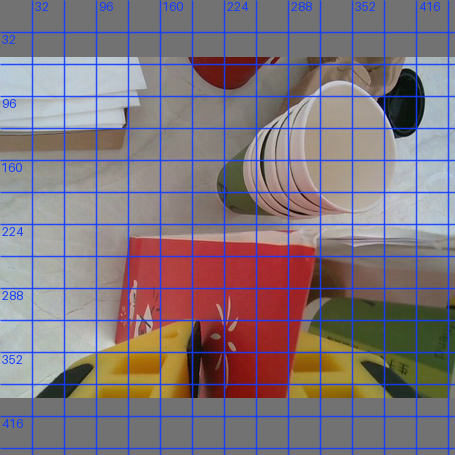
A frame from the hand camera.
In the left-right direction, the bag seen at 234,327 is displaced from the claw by 2 mm right.
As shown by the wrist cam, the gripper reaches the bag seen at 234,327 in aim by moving up.
